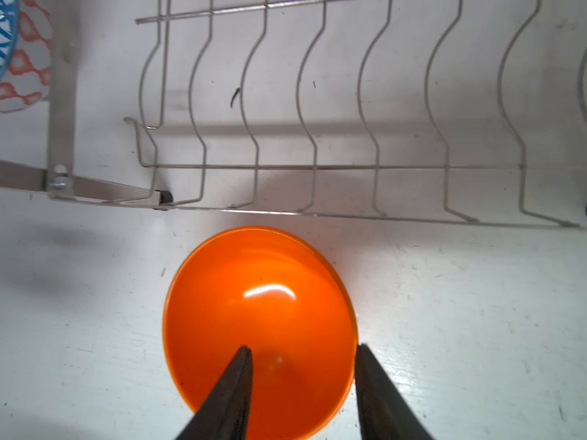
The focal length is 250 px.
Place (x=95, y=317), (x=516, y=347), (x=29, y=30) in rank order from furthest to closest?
(x=95, y=317), (x=29, y=30), (x=516, y=347)

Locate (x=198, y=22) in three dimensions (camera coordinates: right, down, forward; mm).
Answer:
(-77, -151, 203)

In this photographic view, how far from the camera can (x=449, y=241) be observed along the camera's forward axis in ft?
0.539

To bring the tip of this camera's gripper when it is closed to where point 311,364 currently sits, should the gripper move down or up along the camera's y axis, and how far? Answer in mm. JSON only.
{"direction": "down", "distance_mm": 37}

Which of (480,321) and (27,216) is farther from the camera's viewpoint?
(27,216)

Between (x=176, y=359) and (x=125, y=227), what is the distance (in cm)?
12.7

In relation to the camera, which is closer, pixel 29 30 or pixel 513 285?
pixel 513 285

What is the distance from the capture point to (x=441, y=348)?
0.545 ft

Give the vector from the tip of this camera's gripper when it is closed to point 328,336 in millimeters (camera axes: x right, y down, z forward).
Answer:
(19, 18, 58)

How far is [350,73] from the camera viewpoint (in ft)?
0.578

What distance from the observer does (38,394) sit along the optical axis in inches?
9.67

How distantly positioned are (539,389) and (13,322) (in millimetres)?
441

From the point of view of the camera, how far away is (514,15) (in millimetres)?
153

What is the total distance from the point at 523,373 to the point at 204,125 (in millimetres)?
281

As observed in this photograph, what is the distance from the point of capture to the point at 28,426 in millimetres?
249

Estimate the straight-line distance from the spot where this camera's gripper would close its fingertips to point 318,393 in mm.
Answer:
67

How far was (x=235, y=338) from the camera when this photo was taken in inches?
6.80

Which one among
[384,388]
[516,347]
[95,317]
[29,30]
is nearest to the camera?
[384,388]

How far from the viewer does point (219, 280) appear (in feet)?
0.541

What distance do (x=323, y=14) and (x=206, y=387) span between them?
0.250 m

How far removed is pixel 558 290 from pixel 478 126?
0.363 ft

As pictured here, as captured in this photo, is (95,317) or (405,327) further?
(95,317)

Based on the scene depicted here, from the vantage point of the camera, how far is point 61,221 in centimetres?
23.9

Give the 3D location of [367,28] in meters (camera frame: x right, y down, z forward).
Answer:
(0.054, -0.129, 0.173)

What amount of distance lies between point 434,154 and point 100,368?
1.058 feet

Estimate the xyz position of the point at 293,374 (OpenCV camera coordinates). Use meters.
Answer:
(0.000, 0.094, 0.162)

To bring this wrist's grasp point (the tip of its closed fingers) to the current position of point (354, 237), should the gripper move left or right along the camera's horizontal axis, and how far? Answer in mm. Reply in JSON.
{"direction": "right", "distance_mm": 42}
